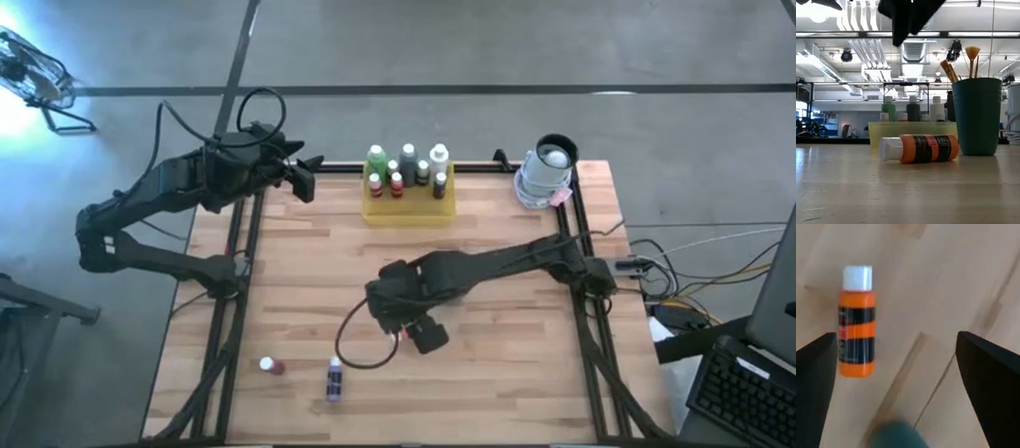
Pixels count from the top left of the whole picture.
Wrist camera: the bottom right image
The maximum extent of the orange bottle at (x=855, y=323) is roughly 98 mm.
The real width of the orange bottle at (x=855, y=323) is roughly 32 mm.
